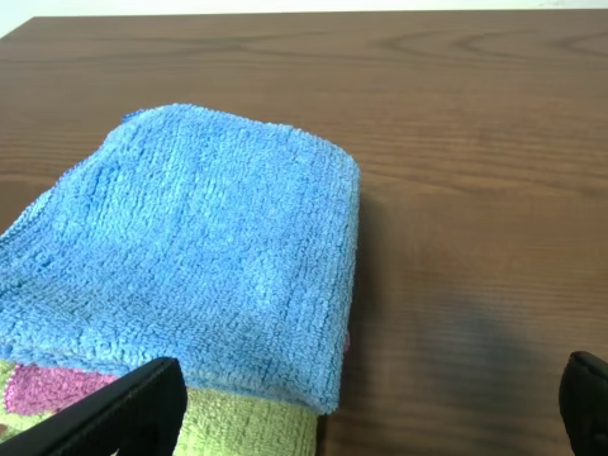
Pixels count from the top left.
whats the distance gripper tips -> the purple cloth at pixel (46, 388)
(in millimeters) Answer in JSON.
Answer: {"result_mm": 147}
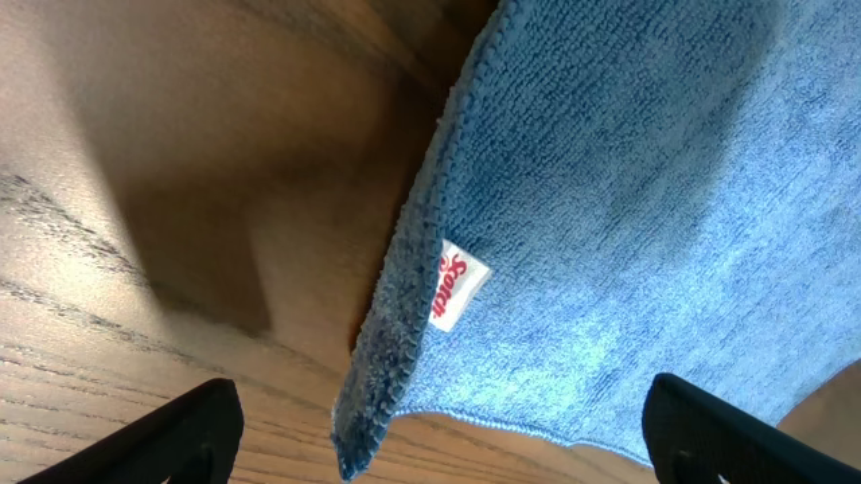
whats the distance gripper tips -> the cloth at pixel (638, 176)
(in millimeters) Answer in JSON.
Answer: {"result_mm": 85}
